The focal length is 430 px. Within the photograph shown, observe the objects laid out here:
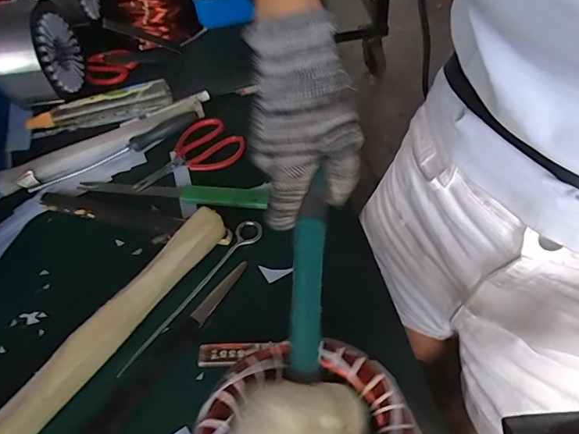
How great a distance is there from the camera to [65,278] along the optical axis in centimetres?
51.0

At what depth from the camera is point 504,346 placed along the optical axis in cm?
40.5

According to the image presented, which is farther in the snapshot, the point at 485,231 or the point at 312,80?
the point at 485,231

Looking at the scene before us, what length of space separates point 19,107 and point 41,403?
0.443m

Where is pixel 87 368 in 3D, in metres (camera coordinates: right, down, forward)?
(-0.192, 0.144, 0.419)

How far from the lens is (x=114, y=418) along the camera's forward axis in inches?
16.15

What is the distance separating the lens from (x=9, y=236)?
55.7 cm

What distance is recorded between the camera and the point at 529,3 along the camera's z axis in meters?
0.192

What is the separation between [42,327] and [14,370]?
1.88 inches

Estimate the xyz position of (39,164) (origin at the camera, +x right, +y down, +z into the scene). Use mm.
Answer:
(-343, -73, 603)

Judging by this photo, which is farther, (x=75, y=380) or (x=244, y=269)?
(x=244, y=269)

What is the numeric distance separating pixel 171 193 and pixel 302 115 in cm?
34.6

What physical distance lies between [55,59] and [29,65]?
43 millimetres

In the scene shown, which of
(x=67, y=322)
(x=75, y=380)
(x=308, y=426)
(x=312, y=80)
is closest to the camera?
(x=308, y=426)

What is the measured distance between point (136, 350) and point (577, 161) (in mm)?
414

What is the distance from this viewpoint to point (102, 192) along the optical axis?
582mm

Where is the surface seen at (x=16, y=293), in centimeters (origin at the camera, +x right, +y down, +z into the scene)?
(-31.1, 8.8, 50.3)

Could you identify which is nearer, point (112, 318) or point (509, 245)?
point (509, 245)

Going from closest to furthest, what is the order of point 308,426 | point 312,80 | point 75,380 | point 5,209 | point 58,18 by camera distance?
point 308,426, point 312,80, point 75,380, point 5,209, point 58,18

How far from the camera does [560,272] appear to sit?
0.975 feet

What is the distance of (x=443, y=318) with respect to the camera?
1.598 feet

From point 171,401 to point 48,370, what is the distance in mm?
115

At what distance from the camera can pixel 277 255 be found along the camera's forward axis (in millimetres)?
507
